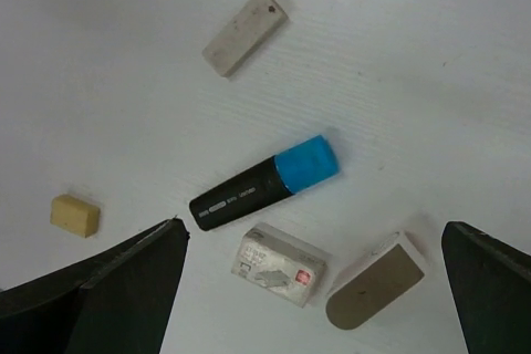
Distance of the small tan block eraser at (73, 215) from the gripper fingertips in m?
about 0.244 metres
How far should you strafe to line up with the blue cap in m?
0.002 metres to the left
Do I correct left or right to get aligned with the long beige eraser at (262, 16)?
left
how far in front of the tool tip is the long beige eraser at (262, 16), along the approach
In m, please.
about 0.148 metres
